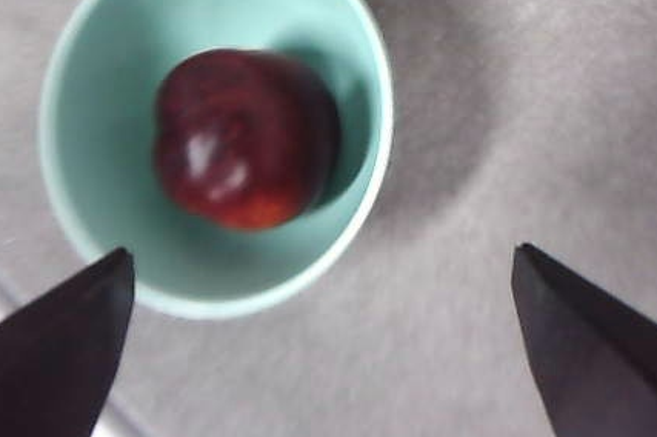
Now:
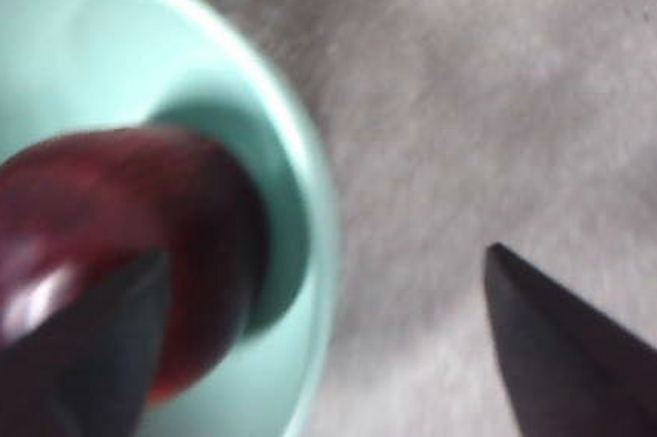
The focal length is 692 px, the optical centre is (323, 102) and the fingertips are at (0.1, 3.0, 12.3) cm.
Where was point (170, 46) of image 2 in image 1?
[281, 3]
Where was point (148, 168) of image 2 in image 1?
[273, 67]
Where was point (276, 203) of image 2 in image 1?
[346, 113]
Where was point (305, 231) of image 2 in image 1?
[368, 127]
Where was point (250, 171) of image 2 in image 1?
[330, 90]
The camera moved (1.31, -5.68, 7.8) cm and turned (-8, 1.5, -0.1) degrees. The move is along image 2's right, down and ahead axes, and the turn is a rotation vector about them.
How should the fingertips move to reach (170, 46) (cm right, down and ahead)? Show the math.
In image 1: (281, 3)
Lens distortion: small
Corrected for the turn = (281, 3) rotated by (8, -1.5, 0.1) degrees = (261, -99)
Parallax in y = -99 − 46 = -145 px
Pixels from centre = -99 − 102 = -201 px
Depth = (focal length × move down − pixels from centre × move ahead) ÷ parallax = (692 × (-5.68) − (-201) × 7.8) ÷ (-145) = (-3930.56 − (-1567.8)) ÷ (-145) = -2362.76 ÷ (-145) = 16.3 cm
Right of the camera = (x − centre x) × depth ÷ focal length = (170 − 323) × 16.3 ÷ 692 = -3.6 cm
Down from the camera = (y − centre y) × depth ÷ focal length = (46 − 102) × 16.3 ÷ 692 = -1.3 cm
Offset = (right, down, depth) − fingertips = (-3.6, -1.3, 16.3) − (0.1, 3.0, 12.3) = (-3.7, -4.3, 4.0) cm
Between the fingers? no
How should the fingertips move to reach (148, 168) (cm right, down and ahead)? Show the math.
In image 1: (273, 67)
Lens distortion: small
Corrected for the turn = (273, 67) rotated by (8, -1.5, 0.1) degrees = (254, -32)
Parallax in y = -32 − 168 = -200 px
Pixels from centre = -32 − 102 = -134 px
Depth = (focal length × move down − pixels from centre × move ahead) ÷ parallax = (692 × (-5.68) − (-134) × 7.8) ÷ (-200) = (-3930.56 − (-1045.2)) ÷ (-200) = -2885.36 ÷ (-200) = 14.4 cm
Right of the camera = (x − centre x) × depth ÷ focal length = (148 − 323) × 14.4 ÷ 692 = -3.6 cm
Down from the camera = (y − centre y) × depth ÷ focal length = (168 − 102) × 14.4 ÷ 692 = 1.4 cm
Offset = (right, down, depth) − fingertips = (-3.6, 1.4, 14.4) − (0.1, 3.0, 12.3) = (-3.7, -1.6, 2.1) cm
Between the fingers? no
